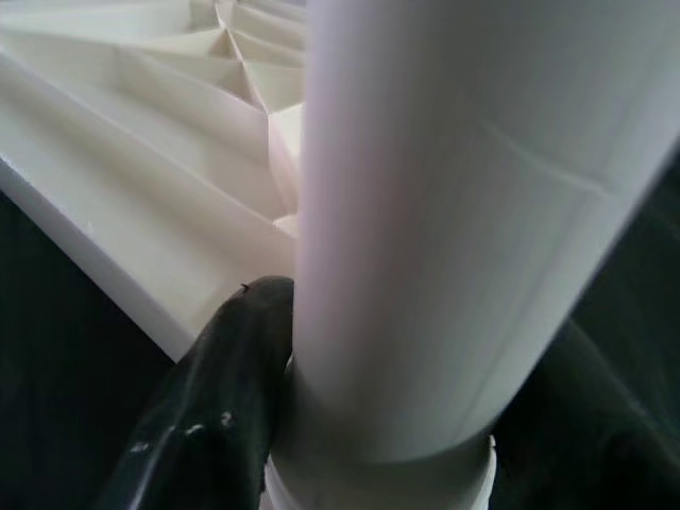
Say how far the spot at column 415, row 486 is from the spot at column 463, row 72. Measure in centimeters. 5.7 cm
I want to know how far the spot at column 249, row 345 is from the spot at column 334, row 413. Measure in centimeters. 1.6 cm
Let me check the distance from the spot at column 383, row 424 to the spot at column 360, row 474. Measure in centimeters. 1.1 cm
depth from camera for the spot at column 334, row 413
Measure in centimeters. 6.0 cm
